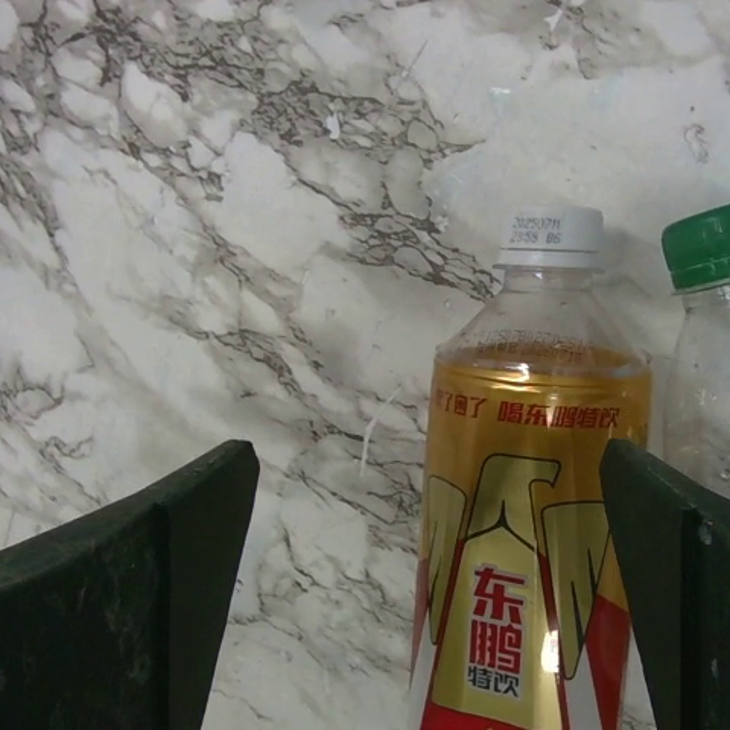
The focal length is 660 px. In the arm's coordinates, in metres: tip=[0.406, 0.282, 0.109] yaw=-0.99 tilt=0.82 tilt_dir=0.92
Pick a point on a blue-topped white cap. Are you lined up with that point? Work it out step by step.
Blue-topped white cap: at (555, 231)
Spot straight below the gripper: (466, 424)
Error right in the image ~ 0.021 m
Error up in the image ~ 0.052 m
Image right, in the arm's axes = (cos(yaw), sin(yaw)) = (cos(-0.99), sin(-0.99)) = (0.549, -0.836)
Image up, in the arm's axes = (-sin(yaw), cos(yaw)) = (0.836, 0.549)
Move = error right * image right + error up * image up = 0.021 * (0.549, -0.836) + 0.052 * (0.836, 0.549) = (0.055, 0.011) m
Target = tip + move = (0.406, 0.282) + (0.055, 0.011) = (0.461, 0.293) m
Distance to move = sqrt(0.055**2 + 0.011**2) = 0.056 m
Lined up (within 0.02 m)? 0.056 >= 0.02, so no
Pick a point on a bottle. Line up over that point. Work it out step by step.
Bottle: at (542, 376)
Spot straight below the gripper: (466, 424)
Error right in the image ~ 0.021 m
Error up in the image ~ 0.014 m
Image right, in the arm's axes = (cos(yaw), sin(yaw)) = (cos(-0.99), sin(-0.99)) = (0.549, -0.836)
Image up, in the arm's axes = (-sin(yaw), cos(yaw)) = (0.836, 0.549)
Move = error right * image right + error up * image up = 0.021 * (0.549, -0.836) + 0.014 * (0.836, 0.549) = (0.023, -0.010) m
Target = tip + move = (0.406, 0.282) + (0.023, -0.010) = (0.429, 0.272) m
Distance to move = sqrt(0.023**2 + (-0.010)**2) = 0.025 m
Already lined up (within 0.02 m)? 0.025 >= 0.02, so no
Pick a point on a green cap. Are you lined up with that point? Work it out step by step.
Green cap: at (726, 244)
Spot straight below the gripper: (466, 424)
Error right in the image ~ 0.065 m
Error up in the image ~ 0.047 m
Image right, in the arm's axes = (cos(yaw), sin(yaw)) = (cos(-0.99), sin(-0.99)) = (0.549, -0.836)
Image up, in the arm's axes = (-sin(yaw), cos(yaw)) = (0.836, 0.549)
Move = error right * image right + error up * image up = 0.065 * (0.549, -0.836) + 0.047 * (0.836, 0.549) = (0.075, -0.029) m
Target = tip + move = (0.406, 0.282) + (0.075, -0.029) = (0.481, 0.253) m
Distance to move = sqrt(0.075**2 + (-0.029)**2) = 0.080 m
Lined up (within 0.02 m)? 0.080 >= 0.02, so no
